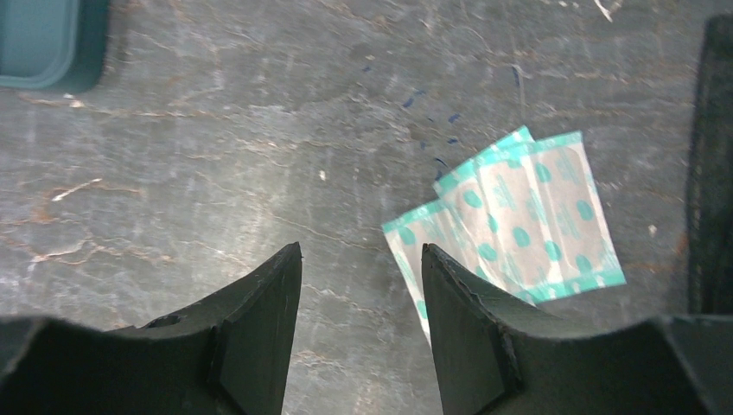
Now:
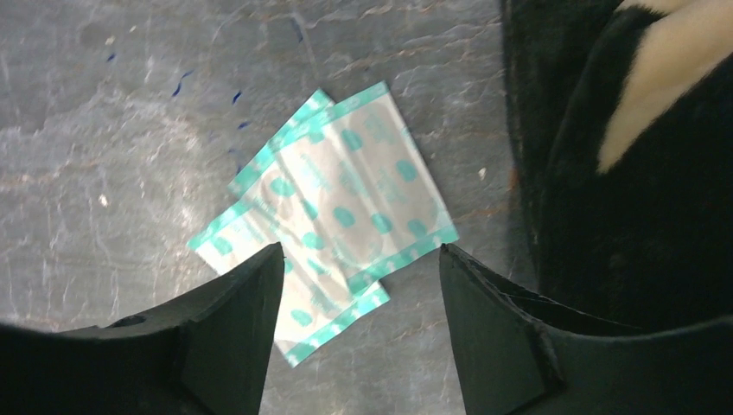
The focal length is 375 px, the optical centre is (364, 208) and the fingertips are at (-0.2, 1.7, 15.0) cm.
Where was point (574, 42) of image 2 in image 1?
out of view
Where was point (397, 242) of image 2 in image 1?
[563, 272]
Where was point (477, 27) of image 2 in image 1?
[671, 104]
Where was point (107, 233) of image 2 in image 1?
[316, 202]
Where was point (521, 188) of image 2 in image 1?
[690, 252]
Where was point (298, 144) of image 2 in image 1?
[497, 166]
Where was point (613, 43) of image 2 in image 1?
out of view
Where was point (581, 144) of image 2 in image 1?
out of view
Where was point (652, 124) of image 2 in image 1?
out of view
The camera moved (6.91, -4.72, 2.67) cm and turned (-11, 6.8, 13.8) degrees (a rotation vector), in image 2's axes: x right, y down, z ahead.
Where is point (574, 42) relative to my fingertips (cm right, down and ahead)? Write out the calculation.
In image 1: out of view, so can't triangulate
Depth ≈ 17.8 cm
Right of the camera ≈ 10.1 cm
Down from the camera ≈ -8.0 cm
From the fingertips = (right, down, depth) − fingertips = (10.1, -8.0, 17.8) − (-0.2, 1.7, 15.0) = (10.3, -9.7, 2.8) cm
If I closed now, would that point be between the fingertips? no
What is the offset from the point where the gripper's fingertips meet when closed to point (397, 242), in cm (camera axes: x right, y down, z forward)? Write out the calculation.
In image 1: (563, 272)
Lens distortion: small
Corrected for the turn = (563, 272) rotated by (11, -6.8, -13.8) degrees = (509, 157)
Parallax in x = 509 − 397 = 112 px
Pixels from centre = 509 − 364 = 145 px
Depth = (focal length × move right − pixels from centre × move ahead) / parallax = (375 × 6.91 − 145 × 2.67) / 112 = (2591.25 − 387.15) / 112 = 2204.1 / 112 = 19.7 cm
Right of the camera = (x − centre x) × depth / focal length = (397 − 364) × 19.7 / 375 = 1.7 cm
Down from the camera = (y − centre y) × depth / focal length = (242 − 208) × 19.7 / 375 = 1.8 cm
From the fingertips = (right, down, depth) − fingertips = (1.7, 1.8, 19.7) − (-0.2, 1.7, 15.0) = (1.9, 0.1, 4.7) cm
If I closed now, would that point be between the fingertips? no
